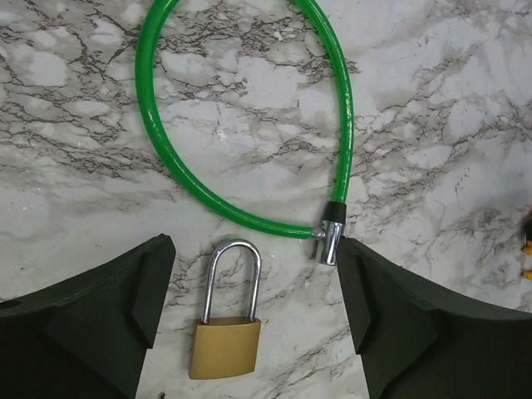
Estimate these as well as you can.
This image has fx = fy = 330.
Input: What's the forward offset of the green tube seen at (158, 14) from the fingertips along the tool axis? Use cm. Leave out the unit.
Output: 15.9
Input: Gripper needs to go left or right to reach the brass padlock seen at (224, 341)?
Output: left
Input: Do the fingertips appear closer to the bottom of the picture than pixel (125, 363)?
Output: no
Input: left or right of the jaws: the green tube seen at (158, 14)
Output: left
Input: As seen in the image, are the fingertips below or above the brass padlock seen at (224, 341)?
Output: above
